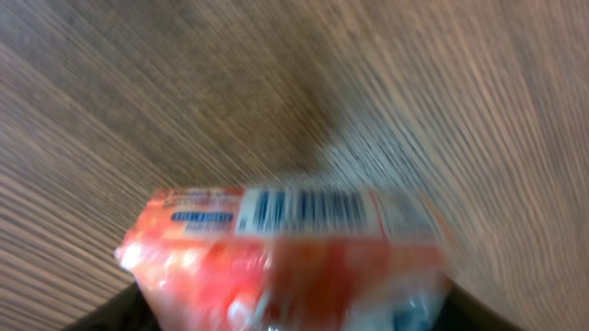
### What's the 3D distance the spot at pixel (106, 291) to the spot at pixel (502, 256) (centimeters)? Roughly is fine. Leave out the unit.
22

### What's the depth of the spot at pixel (134, 157) in this frame (centimeters)? Roughly is fine. Leave out the unit.
12

### Depth to the spot at pixel (427, 23), please. (in centimeters) Roughly is fine. Leave out the unit.
10

### I'd like to know which is nearer the camera: the spot at pixel (106, 291) or the spot at pixel (286, 67).
spot at pixel (286, 67)

### Tell me the distance between the camera and the spot at pixel (502, 256). (in centimeters) Roughly is fine. Leave out the unit.
17

